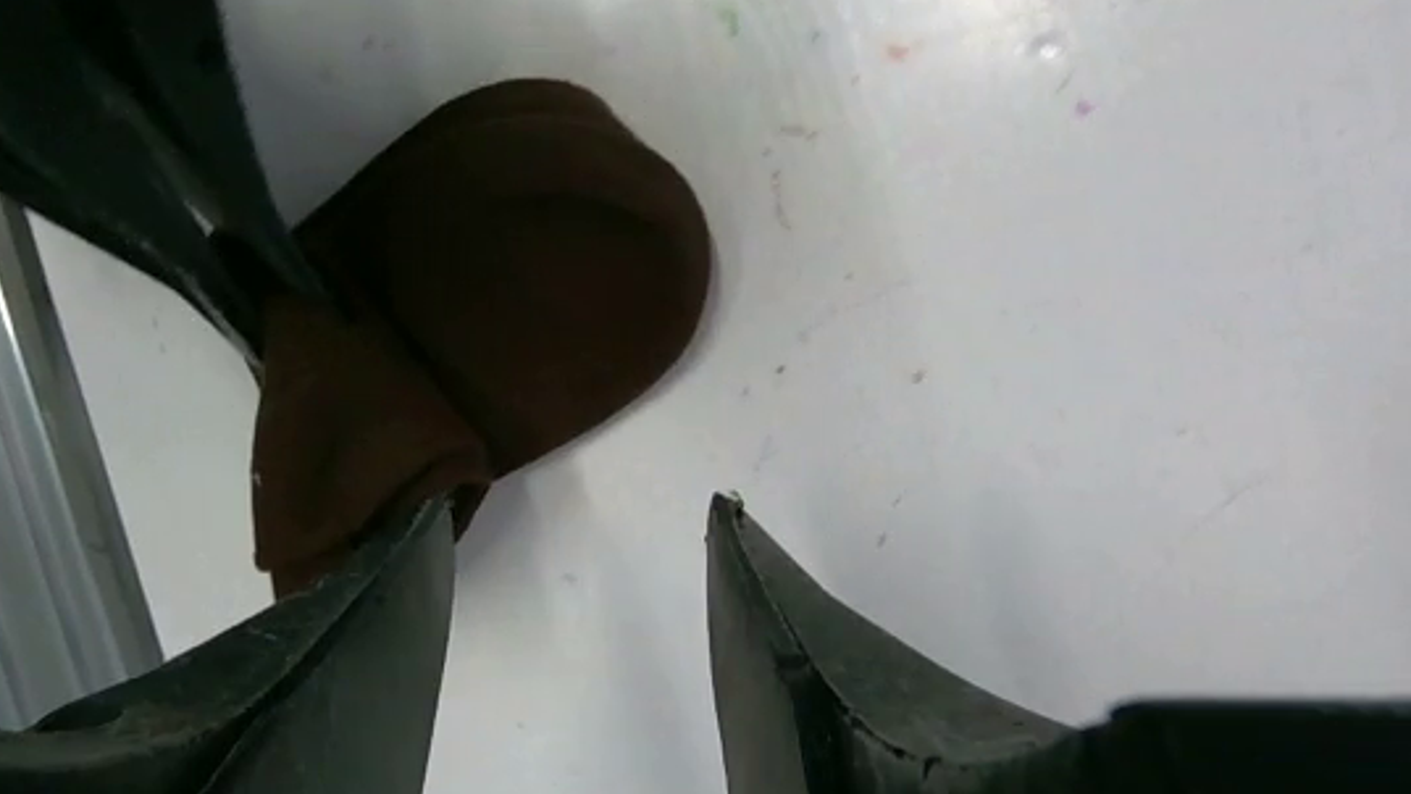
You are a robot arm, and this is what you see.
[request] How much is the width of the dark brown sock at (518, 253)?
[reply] 11.4cm
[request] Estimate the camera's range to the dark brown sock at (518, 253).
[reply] 25.0cm
